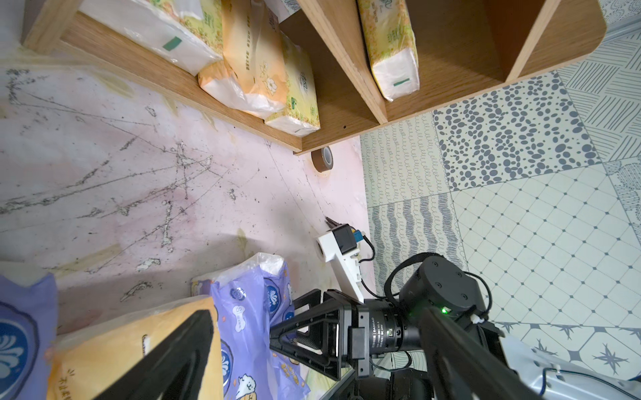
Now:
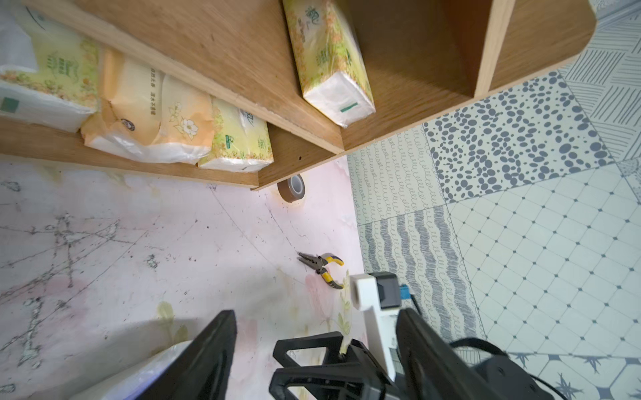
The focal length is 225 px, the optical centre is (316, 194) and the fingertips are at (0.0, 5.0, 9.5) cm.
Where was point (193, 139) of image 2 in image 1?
[273, 95]
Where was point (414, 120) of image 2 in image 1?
[452, 98]
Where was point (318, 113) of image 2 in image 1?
[375, 85]
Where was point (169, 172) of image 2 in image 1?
[246, 122]
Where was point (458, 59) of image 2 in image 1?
[494, 50]
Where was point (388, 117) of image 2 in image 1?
[429, 95]
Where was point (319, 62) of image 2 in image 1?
[390, 39]
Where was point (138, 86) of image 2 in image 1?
[239, 44]
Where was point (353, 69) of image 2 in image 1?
[413, 49]
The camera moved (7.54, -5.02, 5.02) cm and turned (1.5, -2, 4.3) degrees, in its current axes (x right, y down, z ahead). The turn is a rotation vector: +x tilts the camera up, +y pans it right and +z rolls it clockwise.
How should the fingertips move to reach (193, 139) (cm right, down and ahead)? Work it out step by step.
In image 1: (273, 95)
Lens distortion: small
Corrected for the turn = (273, 95) rotated by (-1.5, 2, -4.3) degrees = (275, 106)
Disparity in x = 275 - 193 = 82 px
Pixels from centre = 275 - 316 = -41 px
Depth = (focal length * move right - pixels from centre * move ahead) / disparity = (225 * 7.54 - (-41) * 5.02) / 82 = (1696.5 - (-205.82)) / 82 = 1902.32 / 82 = 23.2 cm
Right of the camera ~ -12.7 cm
Down from the camera ~ -5.4 cm
Offset = (right, down, depth) - fingertips = (-12.7, -5.4, 23.2) - (0.0, 5.0, 9.5) = (-12.7, -10.4, 13.7) cm
Would the fingertips close on that exact spot? no
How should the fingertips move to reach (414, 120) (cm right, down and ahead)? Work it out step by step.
In image 1: (452, 98)
Lens distortion: small
Corrected for the turn = (452, 98) rotated by (-1.5, 2, -4.3) degrees = (454, 93)
Disparity in x = 454 - 414 = 40 px
Pixels from centre = 454 - 316 = 138 px
Depth = (focal length * move right - pixels from centre * move ahead) / disparity = (225 * 7.54 - 138 * 5.02) / 40 = (1696.5 - 692.76) / 40 = 1003.74 / 40 = 25.1 cm
Right of the camera ~ 11.0 cm
Down from the camera ~ -7.8 cm
Offset = (right, down, depth) - fingertips = (11.0, -7.8, 25.1) - (0.0, 5.0, 9.5) = (11.0, -12.8, 15.6) cm
Would the fingertips close on that exact spot? no
